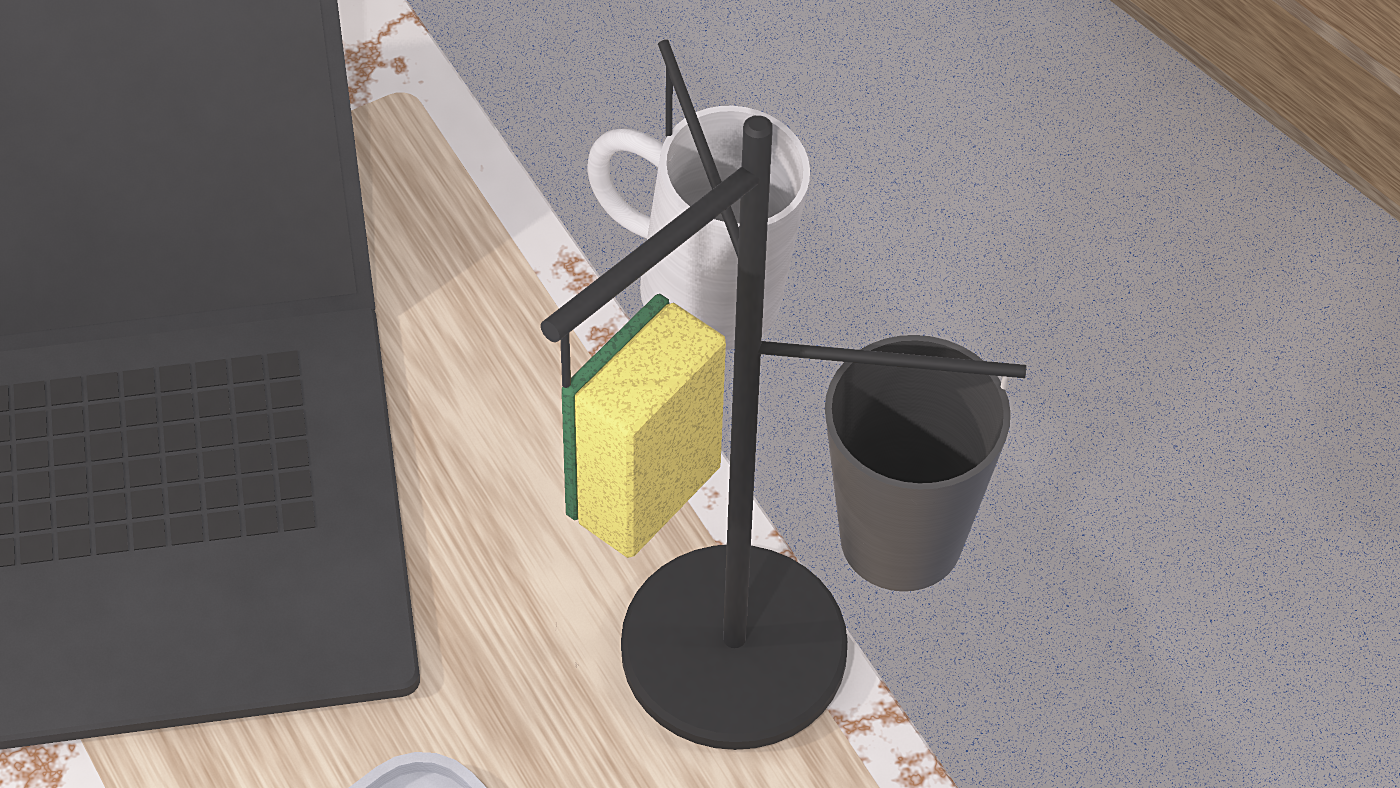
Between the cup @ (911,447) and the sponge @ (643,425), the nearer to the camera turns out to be the sponge.
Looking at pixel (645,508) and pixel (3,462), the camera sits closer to pixel (645,508).
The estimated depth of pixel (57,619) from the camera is 5 ft.
